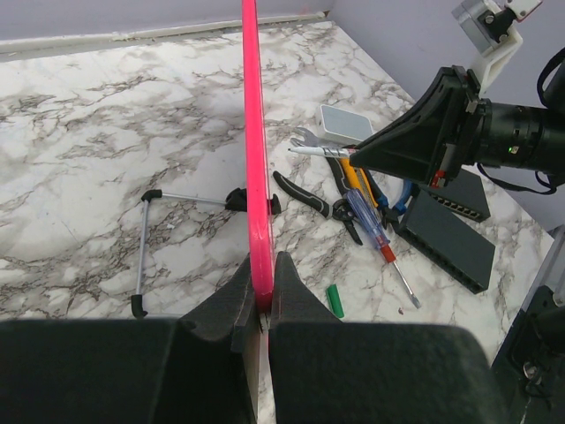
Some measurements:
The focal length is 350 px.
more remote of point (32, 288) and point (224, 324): point (32, 288)
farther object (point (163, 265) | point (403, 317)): point (403, 317)
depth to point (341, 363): 32 millimeters
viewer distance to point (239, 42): 653 millimeters
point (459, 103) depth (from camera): 293 millimeters
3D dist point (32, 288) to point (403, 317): 427 millimeters
